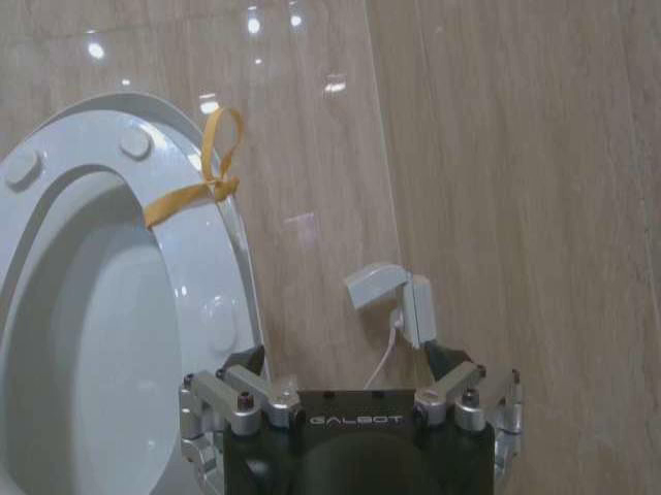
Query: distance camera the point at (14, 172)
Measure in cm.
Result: 39.0 cm.
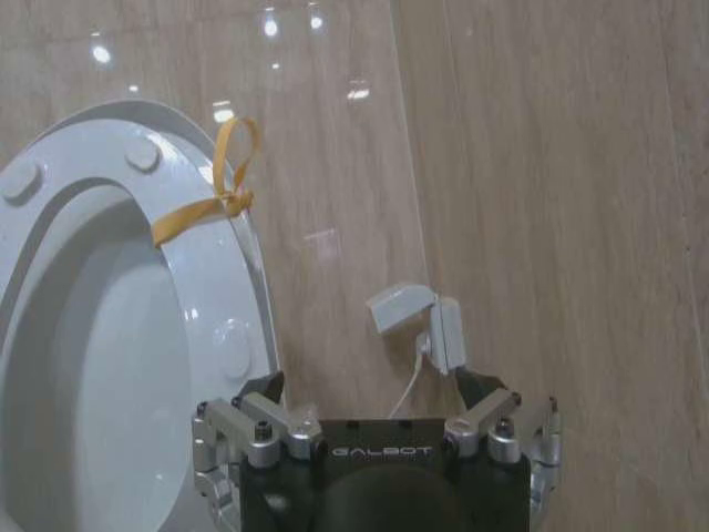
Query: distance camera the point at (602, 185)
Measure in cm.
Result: 30.3 cm.
